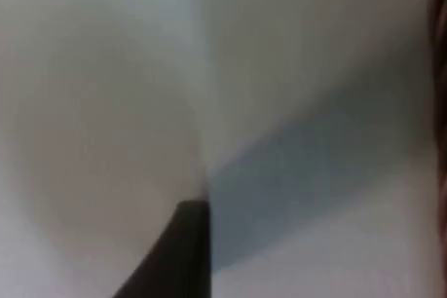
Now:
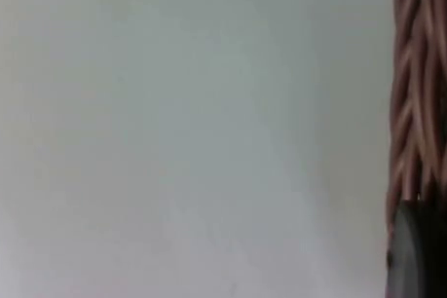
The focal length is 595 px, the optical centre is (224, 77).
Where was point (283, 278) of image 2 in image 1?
out of view
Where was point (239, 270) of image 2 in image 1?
out of view
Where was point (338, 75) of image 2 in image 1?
out of view
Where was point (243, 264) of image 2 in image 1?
out of view
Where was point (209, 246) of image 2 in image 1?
out of view
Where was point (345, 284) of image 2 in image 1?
out of view
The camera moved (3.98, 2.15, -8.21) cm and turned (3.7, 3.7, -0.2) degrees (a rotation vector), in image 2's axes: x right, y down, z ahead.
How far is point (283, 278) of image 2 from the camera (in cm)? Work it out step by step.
In image 1: out of view, so can't triangulate
Depth by eye ≈ 24.4 cm
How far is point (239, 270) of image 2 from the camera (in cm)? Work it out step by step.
In image 1: out of view, so can't triangulate
Depth by eye ≈ 23.7 cm
